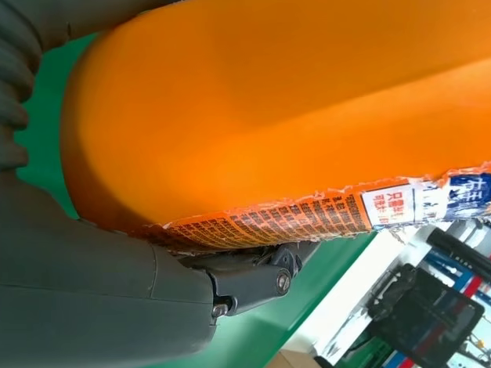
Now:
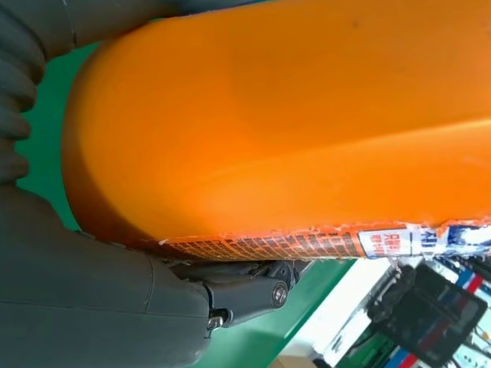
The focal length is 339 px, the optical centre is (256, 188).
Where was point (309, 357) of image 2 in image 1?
[310, 354]
